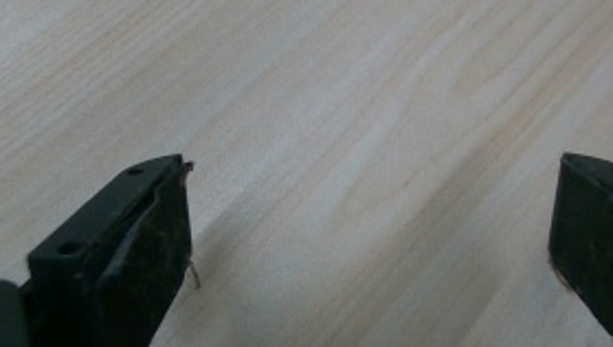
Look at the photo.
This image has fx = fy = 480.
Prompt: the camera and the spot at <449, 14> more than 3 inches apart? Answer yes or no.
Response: yes

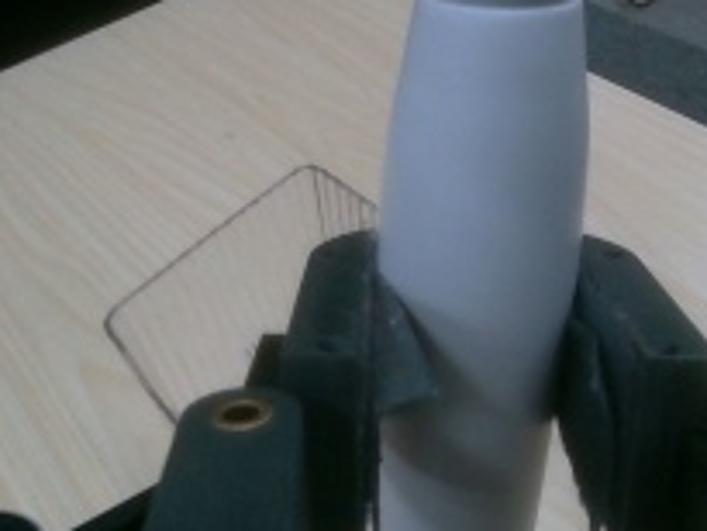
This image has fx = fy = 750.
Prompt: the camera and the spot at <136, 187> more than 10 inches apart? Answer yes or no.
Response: yes

